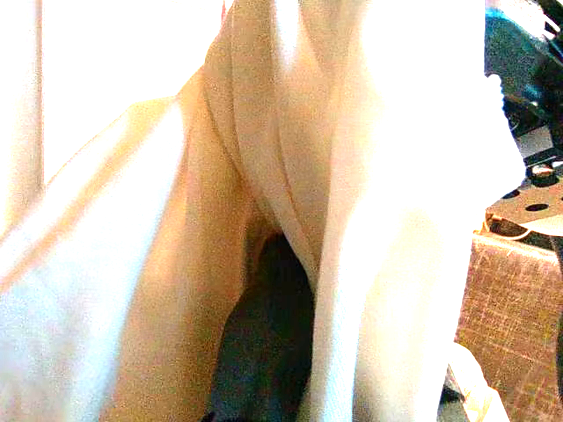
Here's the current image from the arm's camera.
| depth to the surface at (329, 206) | 6cm |
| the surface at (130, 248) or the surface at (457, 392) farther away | the surface at (130, 248) |
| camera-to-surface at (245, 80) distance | 8cm |
